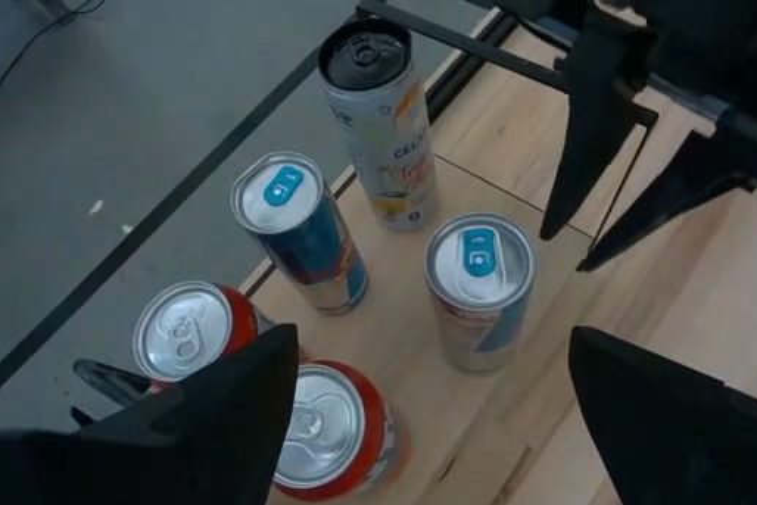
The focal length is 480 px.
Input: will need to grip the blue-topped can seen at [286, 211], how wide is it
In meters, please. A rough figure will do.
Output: 0.05 m
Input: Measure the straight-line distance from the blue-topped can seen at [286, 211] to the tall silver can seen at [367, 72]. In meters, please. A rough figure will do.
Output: 0.09 m
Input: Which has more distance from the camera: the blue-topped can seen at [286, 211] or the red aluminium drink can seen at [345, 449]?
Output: the blue-topped can
